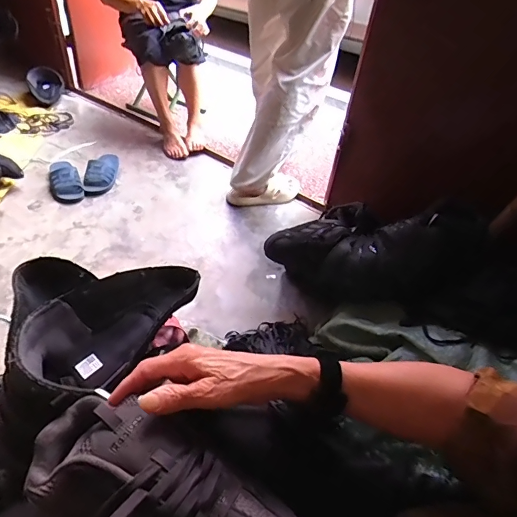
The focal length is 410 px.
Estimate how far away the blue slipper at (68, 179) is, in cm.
141.3
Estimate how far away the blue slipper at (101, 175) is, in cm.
145.5
